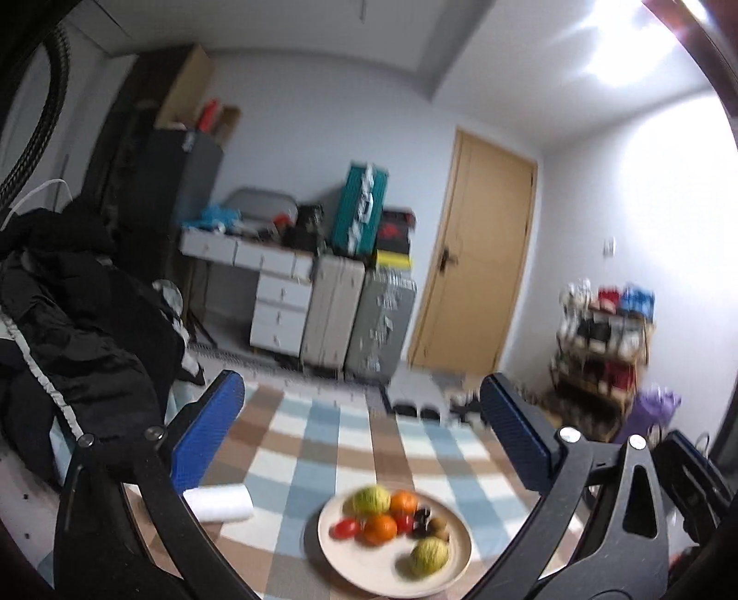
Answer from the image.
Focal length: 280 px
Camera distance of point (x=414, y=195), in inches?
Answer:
approx. 94 inches
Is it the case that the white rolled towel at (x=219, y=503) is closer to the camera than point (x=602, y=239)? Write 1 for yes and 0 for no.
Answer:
1
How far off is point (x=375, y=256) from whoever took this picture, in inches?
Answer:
approx. 82 inches
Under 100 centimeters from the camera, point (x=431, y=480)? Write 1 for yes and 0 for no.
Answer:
1
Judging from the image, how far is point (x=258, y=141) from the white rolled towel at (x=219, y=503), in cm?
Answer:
approx. 275 centimeters
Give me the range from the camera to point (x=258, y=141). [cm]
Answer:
approx. 228 centimeters
